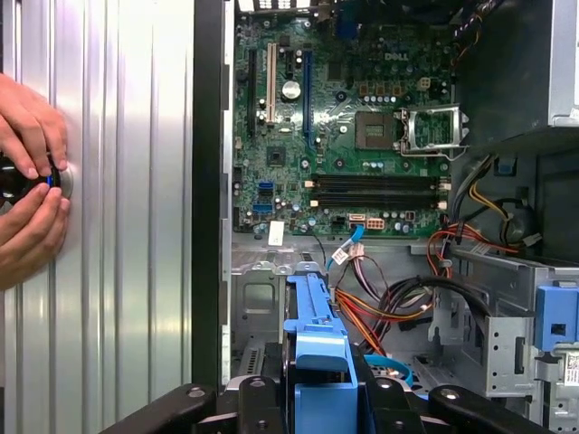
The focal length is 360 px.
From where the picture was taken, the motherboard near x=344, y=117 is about 0.397 meters away.
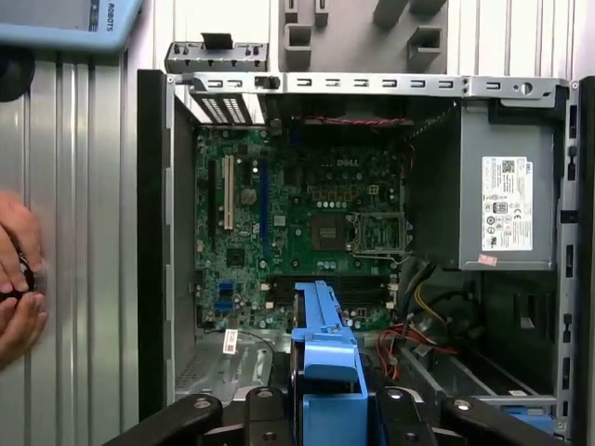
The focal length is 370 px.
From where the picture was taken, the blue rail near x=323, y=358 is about 0.120 meters away.
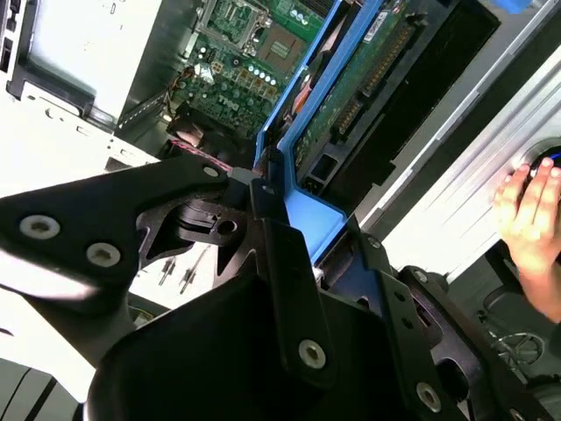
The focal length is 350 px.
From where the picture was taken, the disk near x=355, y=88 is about 0.127 meters away.
